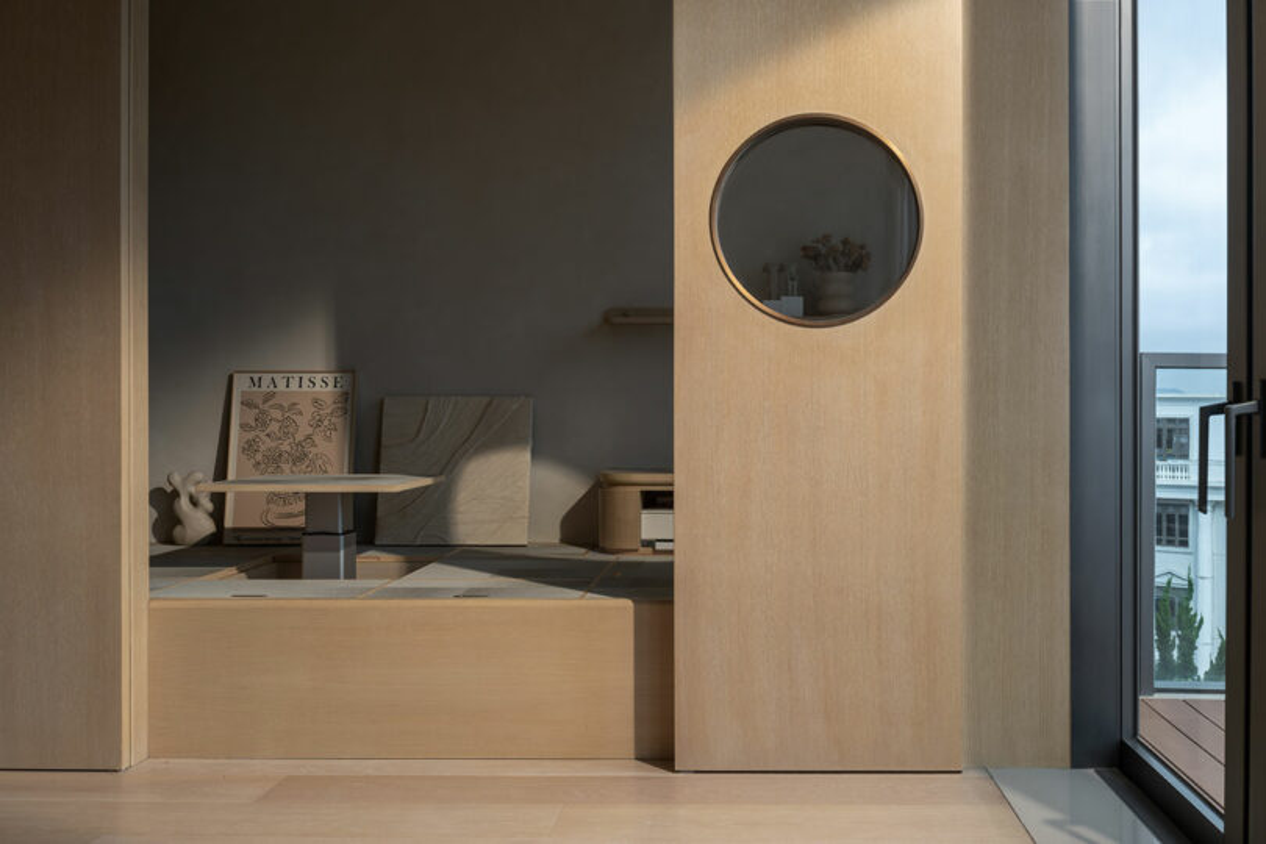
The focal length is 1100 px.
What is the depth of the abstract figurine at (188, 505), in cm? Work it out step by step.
Opposite edges: (188, 472), (195, 544)
Actual size: about 31.6 cm
Apparent size = sqrt((195 - 188)^2 + (544 - 472)^2) = 72 px
Depth = focal length * actual size / apparent size = 1100 * 31.6 / 72 = 482.8 cm
